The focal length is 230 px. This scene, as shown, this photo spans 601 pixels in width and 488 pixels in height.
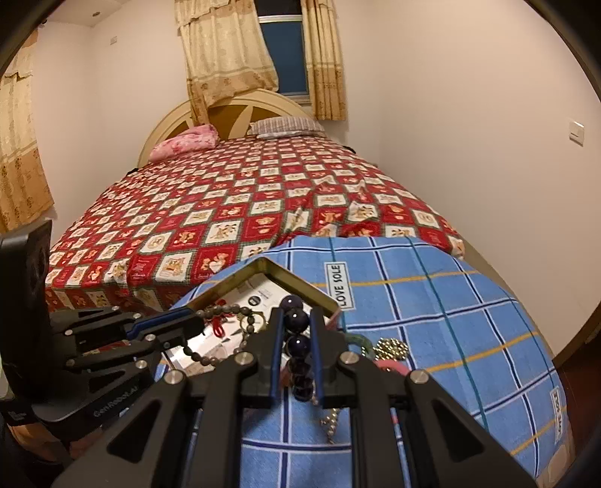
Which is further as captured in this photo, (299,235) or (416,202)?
(416,202)

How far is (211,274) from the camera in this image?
435mm

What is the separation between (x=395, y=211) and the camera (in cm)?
53.8

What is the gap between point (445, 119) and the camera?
3.650 feet

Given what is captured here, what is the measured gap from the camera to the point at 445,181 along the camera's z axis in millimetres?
1313

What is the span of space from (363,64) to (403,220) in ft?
7.279

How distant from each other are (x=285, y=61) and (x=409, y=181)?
165.5 cm

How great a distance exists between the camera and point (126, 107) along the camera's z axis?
1524 millimetres

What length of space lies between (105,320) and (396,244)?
44.1cm

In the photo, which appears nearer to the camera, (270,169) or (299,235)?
(299,235)

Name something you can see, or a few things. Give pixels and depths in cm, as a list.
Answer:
- purple beads (297, 319): 11.5 cm
- tin (301, 285): 31.5 cm

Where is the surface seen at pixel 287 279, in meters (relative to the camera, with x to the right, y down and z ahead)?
(-0.007, 0.034, 0.333)

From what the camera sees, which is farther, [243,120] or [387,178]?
[243,120]

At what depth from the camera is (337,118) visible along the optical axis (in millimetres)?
1910

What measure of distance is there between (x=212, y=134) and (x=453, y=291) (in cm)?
207.1

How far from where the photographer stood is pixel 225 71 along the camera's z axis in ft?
4.984

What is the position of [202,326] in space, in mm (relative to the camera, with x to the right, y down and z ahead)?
(-71, 54, 164)

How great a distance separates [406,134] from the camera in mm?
1631
